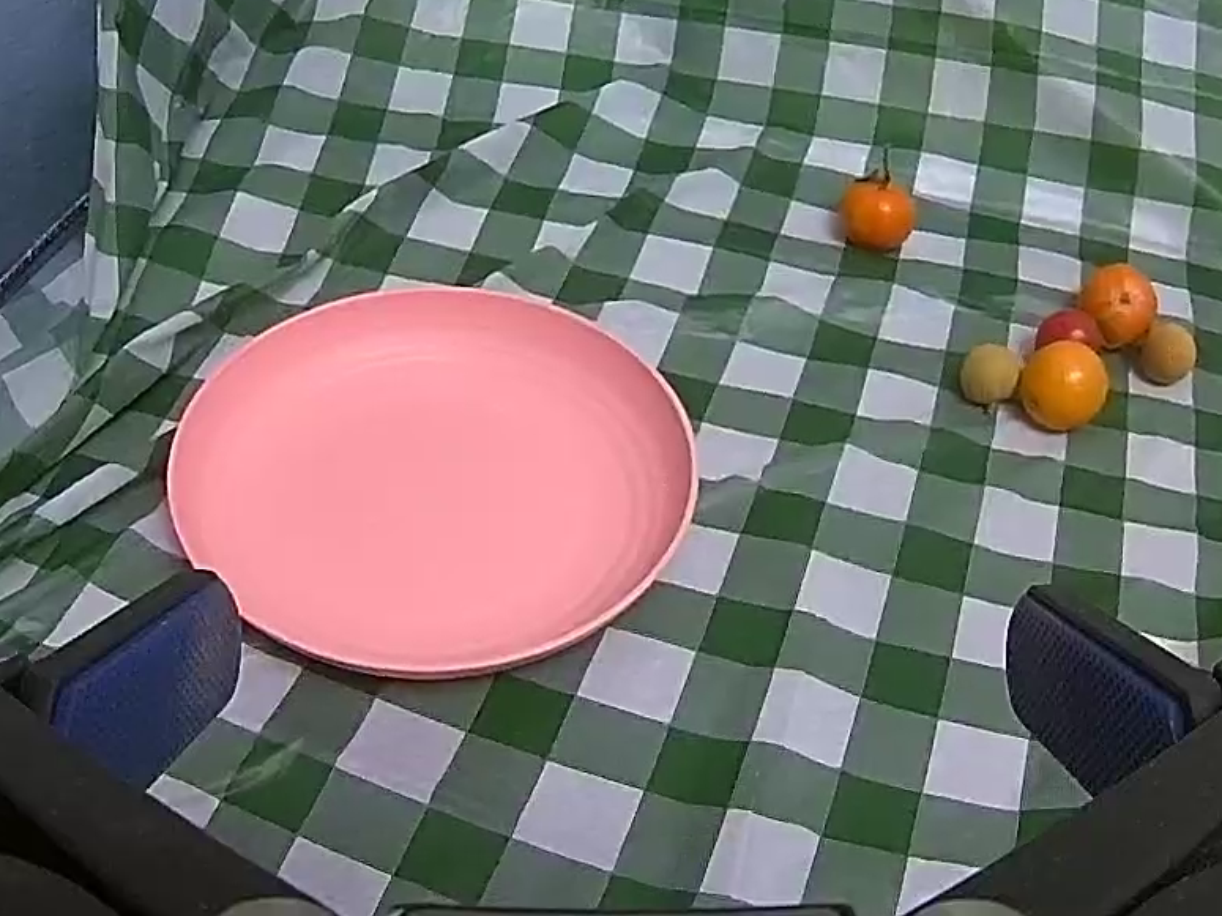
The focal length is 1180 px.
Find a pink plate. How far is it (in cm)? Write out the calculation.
Location: (421, 481)
Opposite edges: (167, 483), (696, 483)
Size in pixels = 696 - 167 = 529 px
Real size ≈ 19.8 cm
Depth = focal length × real size / size in pixels = 1180 × 19.8 / 529 = 44.2 cm
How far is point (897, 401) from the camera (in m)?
0.507
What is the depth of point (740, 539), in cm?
43.9
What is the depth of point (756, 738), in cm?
36.8
